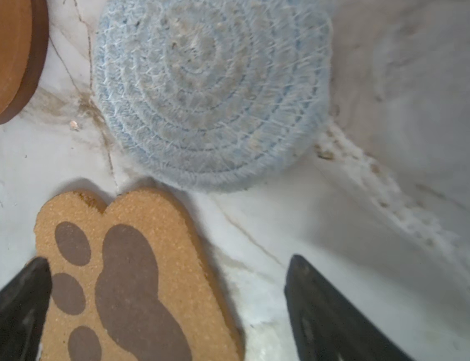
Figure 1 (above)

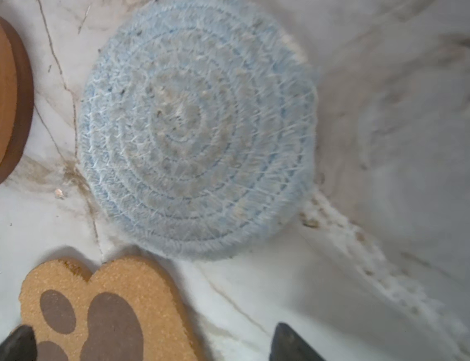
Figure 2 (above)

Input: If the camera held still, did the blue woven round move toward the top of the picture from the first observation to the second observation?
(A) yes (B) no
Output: B
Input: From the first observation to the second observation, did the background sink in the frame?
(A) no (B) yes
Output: B
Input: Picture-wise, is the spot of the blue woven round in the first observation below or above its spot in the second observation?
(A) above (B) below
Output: A
